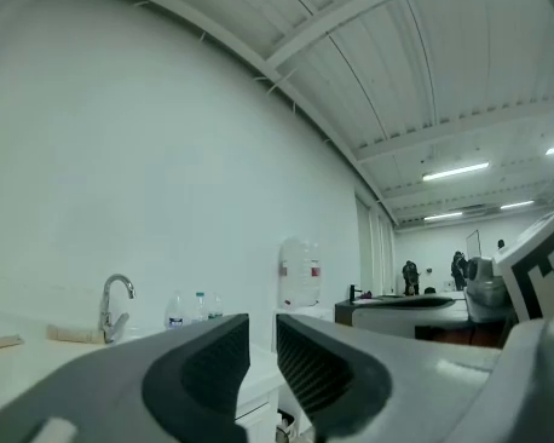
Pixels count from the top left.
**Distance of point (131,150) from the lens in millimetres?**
Approximately 644 millimetres.

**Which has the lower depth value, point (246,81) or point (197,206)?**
Point (197,206).

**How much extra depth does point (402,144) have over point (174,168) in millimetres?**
Approximately 1361 millimetres.

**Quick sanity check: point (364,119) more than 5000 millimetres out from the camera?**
No.

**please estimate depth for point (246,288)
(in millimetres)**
Approximately 1004 millimetres.

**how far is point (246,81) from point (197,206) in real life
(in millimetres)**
Approximately 1205 millimetres.

